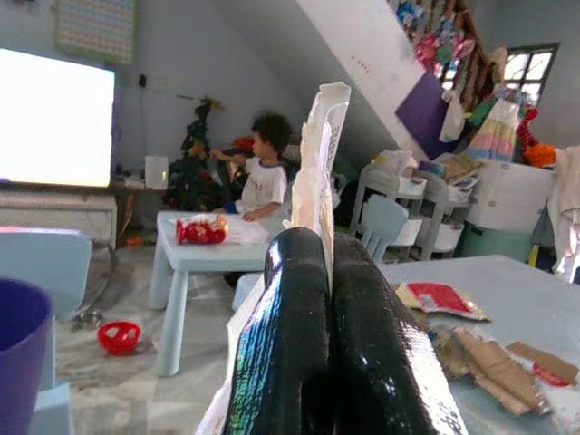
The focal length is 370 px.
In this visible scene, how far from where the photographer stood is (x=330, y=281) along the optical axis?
7.5 cm

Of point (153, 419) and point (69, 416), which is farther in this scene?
point (153, 419)

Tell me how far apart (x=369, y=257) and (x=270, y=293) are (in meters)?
0.027

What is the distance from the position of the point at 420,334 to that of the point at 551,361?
1.583ft

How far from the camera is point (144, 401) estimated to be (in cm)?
116.0

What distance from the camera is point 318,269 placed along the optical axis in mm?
72

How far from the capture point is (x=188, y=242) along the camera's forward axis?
4.211 ft

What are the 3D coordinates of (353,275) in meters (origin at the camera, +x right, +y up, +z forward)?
(0.012, -0.012, 0.073)

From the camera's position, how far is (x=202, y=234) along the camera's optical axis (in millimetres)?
1275

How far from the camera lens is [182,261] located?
1173mm

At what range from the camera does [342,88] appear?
0.119m

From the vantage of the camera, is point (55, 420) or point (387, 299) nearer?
point (387, 299)

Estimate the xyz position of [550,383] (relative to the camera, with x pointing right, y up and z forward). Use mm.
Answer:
(267, -175, 381)

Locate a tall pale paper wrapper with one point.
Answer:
[319,154]

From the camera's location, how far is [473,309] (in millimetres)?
546

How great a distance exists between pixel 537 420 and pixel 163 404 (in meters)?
1.124

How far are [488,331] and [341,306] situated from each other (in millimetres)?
523

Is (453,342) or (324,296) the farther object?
(453,342)
